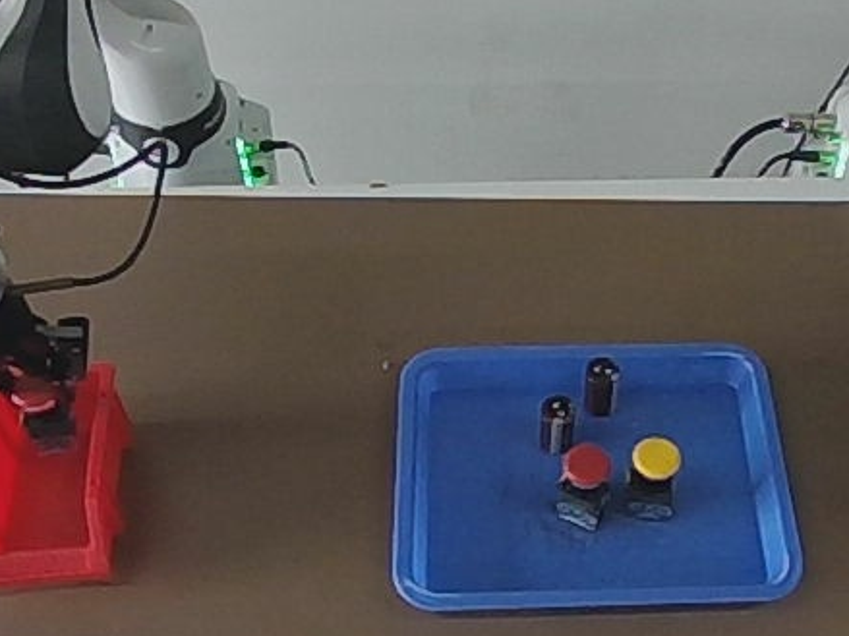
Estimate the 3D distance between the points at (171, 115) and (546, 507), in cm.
60.6
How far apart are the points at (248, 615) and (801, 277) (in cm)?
62.4
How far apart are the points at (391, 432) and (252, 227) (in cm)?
30.6
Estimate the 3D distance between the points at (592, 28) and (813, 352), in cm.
89.4
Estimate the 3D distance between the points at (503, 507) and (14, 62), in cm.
50.9
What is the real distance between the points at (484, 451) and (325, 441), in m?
0.14
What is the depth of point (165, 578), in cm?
97.8
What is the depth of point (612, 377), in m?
1.06
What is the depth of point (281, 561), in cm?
99.1
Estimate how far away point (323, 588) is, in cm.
97.6
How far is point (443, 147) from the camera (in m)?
2.00
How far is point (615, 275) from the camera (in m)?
1.19
